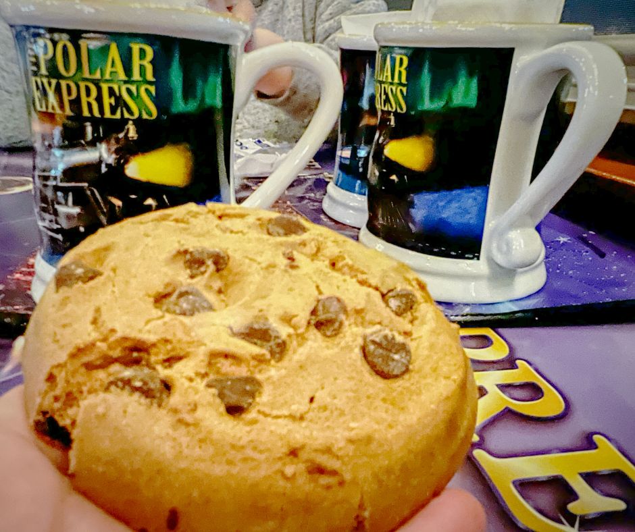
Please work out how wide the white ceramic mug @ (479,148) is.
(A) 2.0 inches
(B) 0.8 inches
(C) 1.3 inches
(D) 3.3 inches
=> D
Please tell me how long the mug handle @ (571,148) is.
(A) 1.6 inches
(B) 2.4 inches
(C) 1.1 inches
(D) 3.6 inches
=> D
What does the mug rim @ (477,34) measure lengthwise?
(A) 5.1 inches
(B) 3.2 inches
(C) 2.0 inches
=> B
